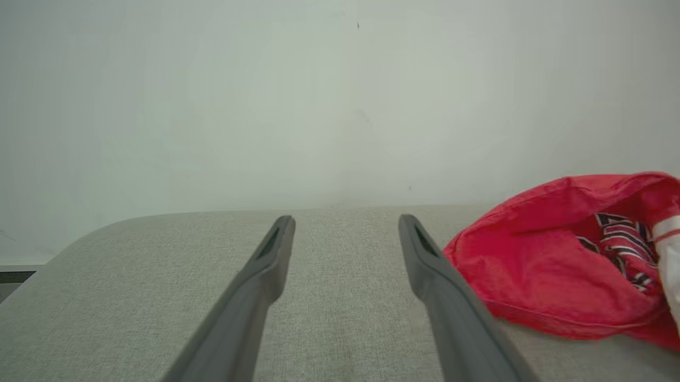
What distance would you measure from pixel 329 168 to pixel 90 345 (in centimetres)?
48.9

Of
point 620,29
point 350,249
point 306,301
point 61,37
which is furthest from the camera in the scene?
point 620,29

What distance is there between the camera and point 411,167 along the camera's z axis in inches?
24.63

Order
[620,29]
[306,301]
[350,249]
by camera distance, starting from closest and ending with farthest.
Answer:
[306,301], [350,249], [620,29]

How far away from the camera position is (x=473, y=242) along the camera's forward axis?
23.8 cm

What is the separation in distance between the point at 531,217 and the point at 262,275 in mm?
246

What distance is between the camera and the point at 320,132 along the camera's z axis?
564 mm

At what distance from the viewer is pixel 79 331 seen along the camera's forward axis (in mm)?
195

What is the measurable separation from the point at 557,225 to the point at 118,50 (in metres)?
0.716

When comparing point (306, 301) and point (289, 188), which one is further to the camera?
point (289, 188)

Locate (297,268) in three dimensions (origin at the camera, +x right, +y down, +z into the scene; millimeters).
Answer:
(-43, 63, 253)

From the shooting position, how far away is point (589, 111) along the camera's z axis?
1.969 ft

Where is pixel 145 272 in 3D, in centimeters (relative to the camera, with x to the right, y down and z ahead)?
(-19.5, 6.8, 25.3)

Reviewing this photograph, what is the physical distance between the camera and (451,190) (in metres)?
0.670

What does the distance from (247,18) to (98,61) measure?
0.295m

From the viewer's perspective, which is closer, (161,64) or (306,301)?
(306,301)

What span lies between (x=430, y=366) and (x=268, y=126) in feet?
1.673

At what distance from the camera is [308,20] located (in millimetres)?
466

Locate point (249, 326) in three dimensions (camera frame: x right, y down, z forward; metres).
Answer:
(-0.023, 0.031, 0.066)

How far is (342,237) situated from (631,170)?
0.920 meters

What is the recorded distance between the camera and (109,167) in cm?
55.2

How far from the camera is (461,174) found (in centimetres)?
64.9

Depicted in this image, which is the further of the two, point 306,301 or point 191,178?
point 191,178
